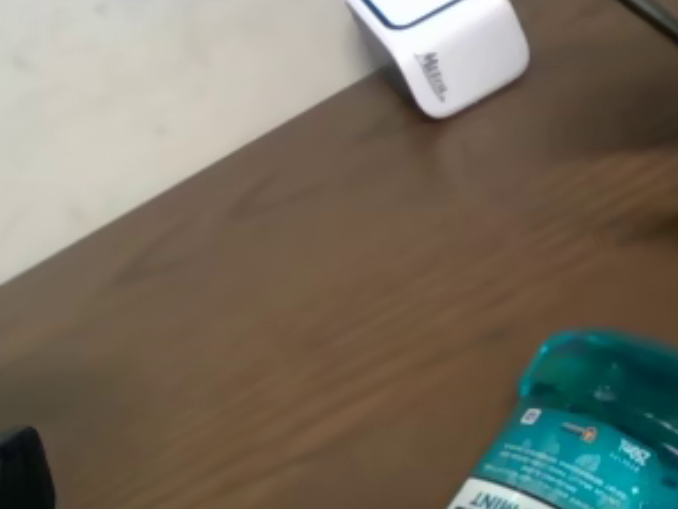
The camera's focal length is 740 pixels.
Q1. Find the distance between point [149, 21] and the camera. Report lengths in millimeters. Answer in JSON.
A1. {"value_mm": 558}

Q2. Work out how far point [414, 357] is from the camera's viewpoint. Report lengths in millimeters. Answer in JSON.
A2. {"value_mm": 342}

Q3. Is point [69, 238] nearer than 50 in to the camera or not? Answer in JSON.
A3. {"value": true}

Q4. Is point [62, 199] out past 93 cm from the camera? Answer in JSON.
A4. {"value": false}

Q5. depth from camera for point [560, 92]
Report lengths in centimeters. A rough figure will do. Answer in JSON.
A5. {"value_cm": 46}

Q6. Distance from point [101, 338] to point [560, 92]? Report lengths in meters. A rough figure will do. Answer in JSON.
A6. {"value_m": 0.33}

